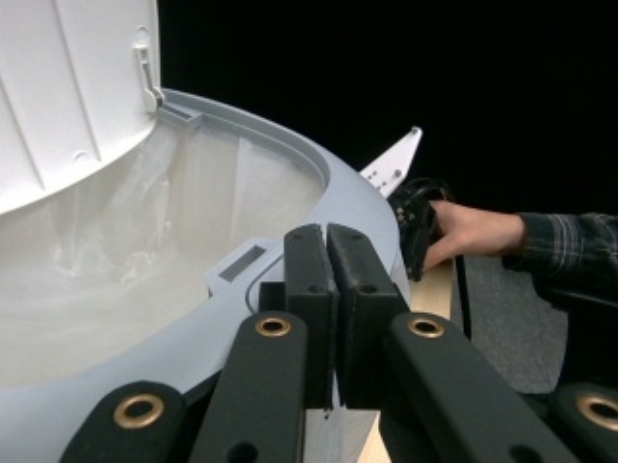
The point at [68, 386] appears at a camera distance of 0.07 m.
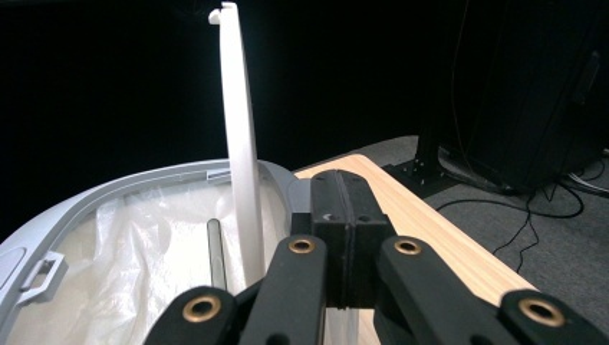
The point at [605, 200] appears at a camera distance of 1.41 m.
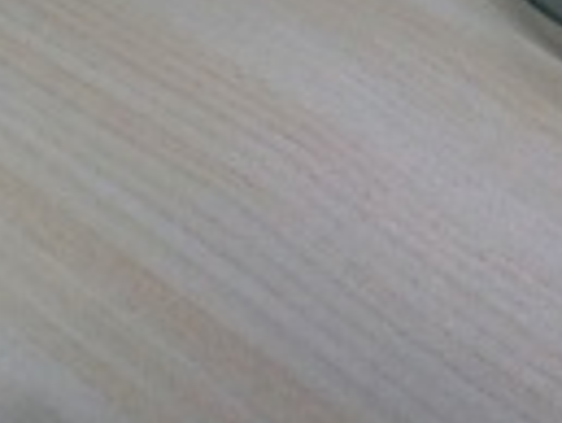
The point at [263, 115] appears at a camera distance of 0.13 m.
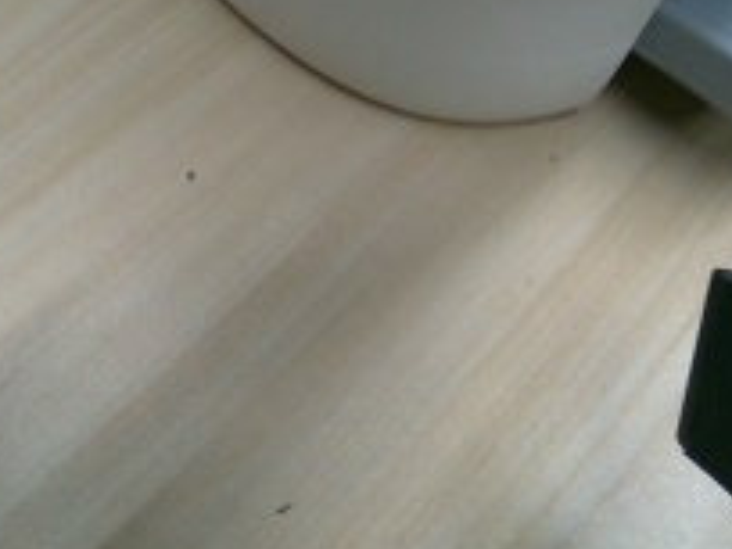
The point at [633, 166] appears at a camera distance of 0.16 m.
